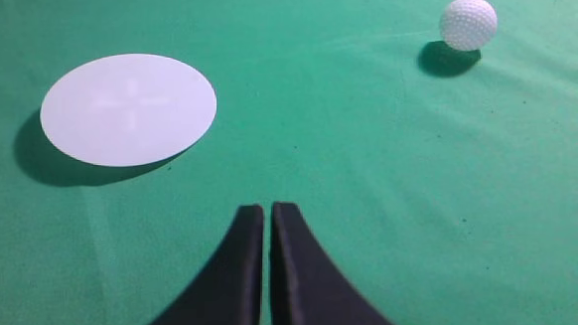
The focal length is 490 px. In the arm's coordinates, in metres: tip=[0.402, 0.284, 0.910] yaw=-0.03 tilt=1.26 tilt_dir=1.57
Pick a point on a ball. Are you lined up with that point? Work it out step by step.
Ball: at (469, 23)
Where the gripper would land if it went straight down: below the image
Error right in the image ≈ 0.138 m
Error up in the image ≈ 0.241 m
Image right, in the arm's axes = (cos(yaw), sin(yaw)) = (cos(-0.03), sin(-0.03)) = (1.000, -0.030)
Image up, in the arm's axes = (-sin(yaw), cos(yaw)) = (0.030, 1.000)
Move = error right * image right + error up * image up = 0.138 * (1.000, -0.030) + 0.241 * (0.030, 1.000) = (0.145, 0.237) m
New position = tip + move = (0.402, 0.284) + (0.145, 0.237) = (0.547, 0.521) m
Distance to move = sqrt(0.145^2 + 0.237^2) = 0.278 m
Lined up (within 0.02 m)? 0.278 >= 0.02, so no
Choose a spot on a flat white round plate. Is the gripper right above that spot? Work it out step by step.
Flat white round plate: at (127, 107)
Where the gripper would land if it went straight down: below the image
Error right in the image ≈ -0.106 m
Error up in the image ≈ 0.194 m
Image right, in the arm's axes = (cos(yaw), sin(yaw)) = (cos(-0.03), sin(-0.03)) = (1.000, -0.030)
Image up, in the arm's axes = (-sin(yaw), cos(yaw)) = (0.030, 1.000)
Move = error right * image right + error up * image up = -0.106 * (1.000, -0.030) + 0.194 * (0.030, 1.000) = (-0.100, 0.197) m
New position = tip + move = (0.402, 0.284) + (-0.100, 0.197) = (0.302, 0.481) m
Distance to move = sqrt((-0.100)^2 + 0.197^2) = 0.221 m
Lined up (within 0.02 m)? 0.221 >= 0.02, so no
